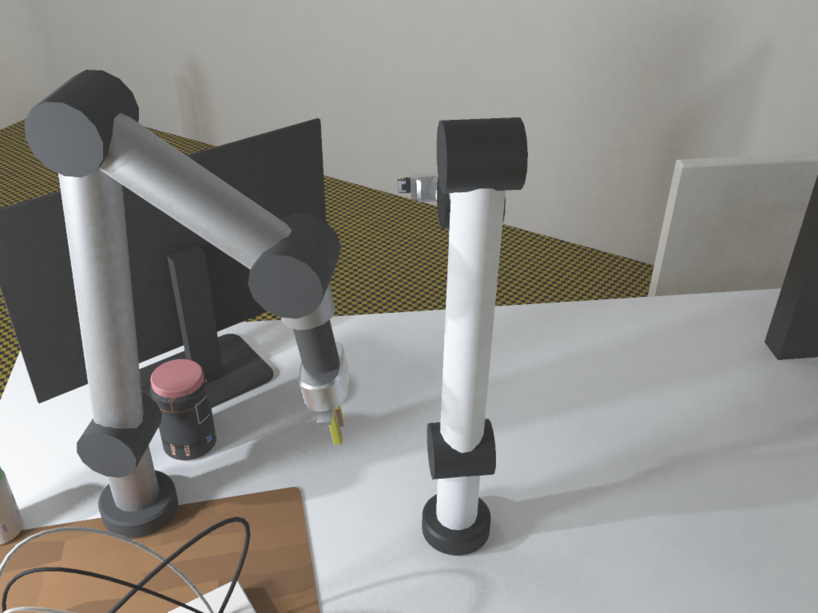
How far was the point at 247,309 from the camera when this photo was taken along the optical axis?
5.118 feet

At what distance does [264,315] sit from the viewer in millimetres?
2772

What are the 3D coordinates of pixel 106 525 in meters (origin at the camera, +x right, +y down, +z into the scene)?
(-0.451, 0.327, 1.275)

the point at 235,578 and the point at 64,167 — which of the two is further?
the point at 235,578

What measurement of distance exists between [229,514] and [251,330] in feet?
1.55

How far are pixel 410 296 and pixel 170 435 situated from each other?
1564 millimetres

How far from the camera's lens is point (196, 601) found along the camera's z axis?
1.16 m

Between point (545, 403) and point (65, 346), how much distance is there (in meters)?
0.82

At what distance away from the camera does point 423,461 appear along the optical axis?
1.41 m

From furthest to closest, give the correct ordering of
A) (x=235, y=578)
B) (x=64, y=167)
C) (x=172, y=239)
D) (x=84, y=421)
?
(x=84, y=421) > (x=172, y=239) > (x=235, y=578) > (x=64, y=167)

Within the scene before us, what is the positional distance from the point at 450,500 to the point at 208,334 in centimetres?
54.6

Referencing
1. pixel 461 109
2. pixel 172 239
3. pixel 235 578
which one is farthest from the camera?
pixel 461 109

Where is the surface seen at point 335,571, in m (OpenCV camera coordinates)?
(-0.107, 0.383, 1.233)

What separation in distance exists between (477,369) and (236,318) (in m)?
0.63

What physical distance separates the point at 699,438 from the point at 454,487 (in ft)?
1.66

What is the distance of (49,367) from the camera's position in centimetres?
136.4

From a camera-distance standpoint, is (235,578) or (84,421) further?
(84,421)

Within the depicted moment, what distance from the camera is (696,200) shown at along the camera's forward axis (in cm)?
204.5

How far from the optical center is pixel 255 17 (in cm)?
333.5

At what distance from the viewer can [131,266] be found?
4.488ft

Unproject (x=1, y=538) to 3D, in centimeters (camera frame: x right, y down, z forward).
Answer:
(-59.6, 34.0, 125.2)

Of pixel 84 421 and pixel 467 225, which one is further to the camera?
pixel 84 421

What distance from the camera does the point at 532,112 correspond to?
2963mm
